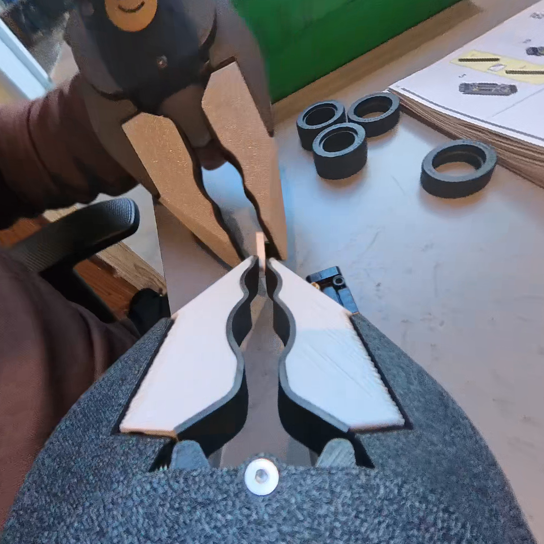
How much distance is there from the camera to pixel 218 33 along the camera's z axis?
0.501 ft

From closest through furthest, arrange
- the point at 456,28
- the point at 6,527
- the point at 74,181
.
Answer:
the point at 6,527, the point at 74,181, the point at 456,28

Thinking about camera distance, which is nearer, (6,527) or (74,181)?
(6,527)

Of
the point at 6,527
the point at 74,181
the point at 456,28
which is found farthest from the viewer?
the point at 456,28

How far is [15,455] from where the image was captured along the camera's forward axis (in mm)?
169

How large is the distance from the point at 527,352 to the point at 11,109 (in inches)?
17.60

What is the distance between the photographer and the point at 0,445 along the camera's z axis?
0.17 meters

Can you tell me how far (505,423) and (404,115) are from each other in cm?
24.7

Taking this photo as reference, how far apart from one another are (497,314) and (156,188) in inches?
7.58

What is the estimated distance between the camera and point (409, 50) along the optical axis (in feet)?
1.05

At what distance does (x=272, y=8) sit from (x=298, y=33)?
0.04 metres

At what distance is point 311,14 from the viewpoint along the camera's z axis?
29.8 centimetres

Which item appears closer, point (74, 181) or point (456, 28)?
point (74, 181)

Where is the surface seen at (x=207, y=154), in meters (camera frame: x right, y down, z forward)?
(-0.044, -0.079, 0.203)

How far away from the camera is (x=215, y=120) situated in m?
0.15

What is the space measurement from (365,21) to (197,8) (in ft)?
0.82

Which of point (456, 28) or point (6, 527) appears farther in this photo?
point (456, 28)

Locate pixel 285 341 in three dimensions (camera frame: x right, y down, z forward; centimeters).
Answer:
(0.5, 2.7, 10.9)

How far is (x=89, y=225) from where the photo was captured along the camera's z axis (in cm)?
37.5

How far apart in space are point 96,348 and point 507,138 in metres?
0.35

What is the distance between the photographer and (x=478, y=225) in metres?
0.19

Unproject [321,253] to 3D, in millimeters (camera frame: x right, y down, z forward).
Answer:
(35, -12, 214)

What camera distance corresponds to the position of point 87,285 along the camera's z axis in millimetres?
460
